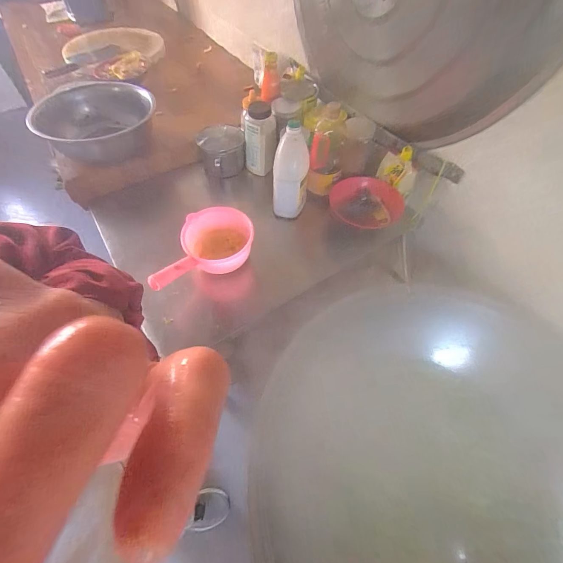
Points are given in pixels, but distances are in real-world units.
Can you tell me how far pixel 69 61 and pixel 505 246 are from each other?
66.38 inches

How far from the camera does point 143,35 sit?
1.304m

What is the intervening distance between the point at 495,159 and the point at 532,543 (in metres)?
0.798

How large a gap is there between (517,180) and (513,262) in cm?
24.0

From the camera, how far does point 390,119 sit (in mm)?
793

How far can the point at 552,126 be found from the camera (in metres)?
0.589

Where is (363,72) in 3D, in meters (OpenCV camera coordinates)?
(0.208, -0.542, 0.777)

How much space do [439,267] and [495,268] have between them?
0.453ft

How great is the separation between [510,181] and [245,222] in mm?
612

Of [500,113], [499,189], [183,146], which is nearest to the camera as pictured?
[500,113]

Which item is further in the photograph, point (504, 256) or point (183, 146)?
point (183, 146)

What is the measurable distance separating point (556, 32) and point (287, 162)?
51.4 cm

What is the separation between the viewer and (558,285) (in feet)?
2.583

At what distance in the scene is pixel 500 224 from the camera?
0.791 meters

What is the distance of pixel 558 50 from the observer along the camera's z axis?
1.661ft

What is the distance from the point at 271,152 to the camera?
879 millimetres

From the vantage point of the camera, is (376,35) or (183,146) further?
(183,146)

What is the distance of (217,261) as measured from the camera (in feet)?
2.212

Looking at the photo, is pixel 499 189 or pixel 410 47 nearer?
pixel 410 47

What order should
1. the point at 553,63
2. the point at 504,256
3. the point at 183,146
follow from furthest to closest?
the point at 183,146 → the point at 504,256 → the point at 553,63

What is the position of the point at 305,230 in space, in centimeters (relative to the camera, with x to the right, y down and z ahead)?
(6.5, -14.7, 85.8)

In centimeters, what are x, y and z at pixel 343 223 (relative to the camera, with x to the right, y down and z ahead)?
(16.7, -16.2, 84.3)

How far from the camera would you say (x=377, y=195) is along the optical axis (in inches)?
32.45
